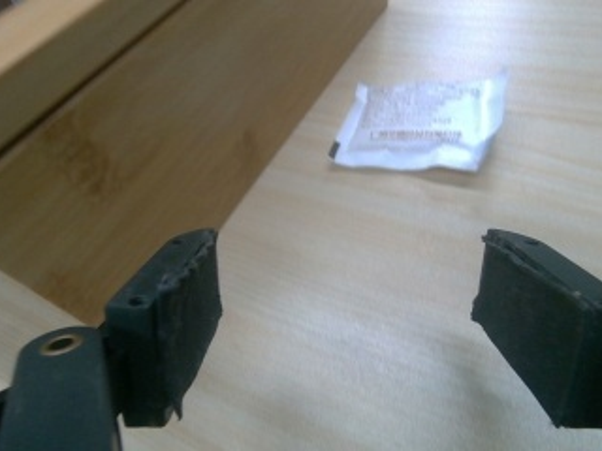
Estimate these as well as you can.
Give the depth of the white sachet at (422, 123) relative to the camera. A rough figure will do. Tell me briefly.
The camera sees the white sachet at (422, 123) at a depth of 17 cm.
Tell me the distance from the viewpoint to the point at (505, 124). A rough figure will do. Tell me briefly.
The point at (505, 124) has a depth from the camera of 17 cm.
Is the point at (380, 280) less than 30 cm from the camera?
yes
